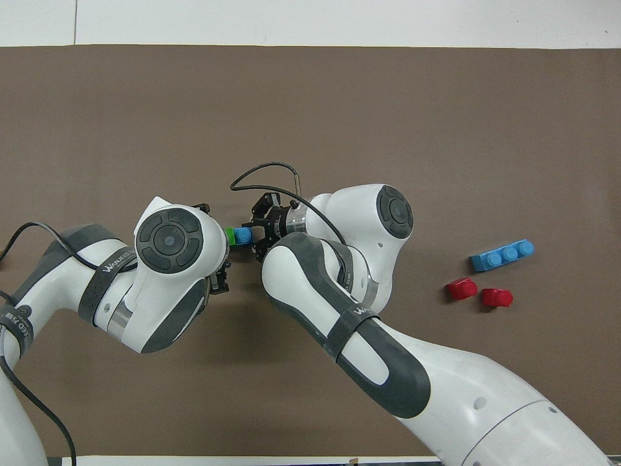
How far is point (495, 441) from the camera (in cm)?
36.2
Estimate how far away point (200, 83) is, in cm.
89.0
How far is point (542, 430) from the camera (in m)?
0.354
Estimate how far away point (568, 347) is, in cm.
83.8
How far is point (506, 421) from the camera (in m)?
0.369
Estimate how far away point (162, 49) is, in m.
0.895
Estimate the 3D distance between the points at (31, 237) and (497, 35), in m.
1.017
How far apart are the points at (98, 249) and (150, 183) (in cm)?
40.1
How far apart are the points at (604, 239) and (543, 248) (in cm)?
11.7
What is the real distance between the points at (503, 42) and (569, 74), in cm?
14.2
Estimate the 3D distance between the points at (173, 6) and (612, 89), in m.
0.904
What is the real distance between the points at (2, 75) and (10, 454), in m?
0.799
